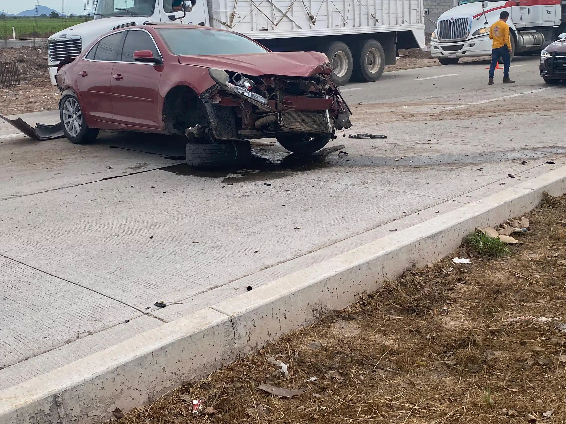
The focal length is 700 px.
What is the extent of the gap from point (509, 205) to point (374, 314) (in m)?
2.22

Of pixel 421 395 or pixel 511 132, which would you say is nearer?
pixel 421 395

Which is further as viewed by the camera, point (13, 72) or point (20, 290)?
point (13, 72)

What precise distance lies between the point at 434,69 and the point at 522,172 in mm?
17751

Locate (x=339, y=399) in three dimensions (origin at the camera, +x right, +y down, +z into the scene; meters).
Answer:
(0.25, 0.84, 3.22)

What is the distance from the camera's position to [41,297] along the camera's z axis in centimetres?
420

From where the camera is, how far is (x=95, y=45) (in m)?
9.63

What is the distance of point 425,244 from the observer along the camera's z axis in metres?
4.84

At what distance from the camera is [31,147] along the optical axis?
10034 millimetres

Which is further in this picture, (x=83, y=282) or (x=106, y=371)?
(x=83, y=282)

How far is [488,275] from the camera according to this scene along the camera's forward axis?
15.4 feet

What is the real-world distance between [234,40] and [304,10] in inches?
373

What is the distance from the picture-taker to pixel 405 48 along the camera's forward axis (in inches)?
862

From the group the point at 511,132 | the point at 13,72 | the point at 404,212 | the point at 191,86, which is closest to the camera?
the point at 404,212

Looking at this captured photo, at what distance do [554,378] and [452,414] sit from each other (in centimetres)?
61

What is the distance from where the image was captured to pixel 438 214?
18.9 ft

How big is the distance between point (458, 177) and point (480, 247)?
2247 millimetres

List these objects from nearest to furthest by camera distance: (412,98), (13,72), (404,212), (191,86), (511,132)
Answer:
(404,212), (191,86), (511,132), (412,98), (13,72)

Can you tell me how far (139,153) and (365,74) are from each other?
1192 centimetres

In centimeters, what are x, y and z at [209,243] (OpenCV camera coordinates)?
(-55, 23, 526)

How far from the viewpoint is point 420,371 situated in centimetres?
348

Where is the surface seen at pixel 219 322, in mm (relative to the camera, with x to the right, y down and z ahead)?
(-317, 545, 3491)

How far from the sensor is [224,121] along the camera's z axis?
729cm
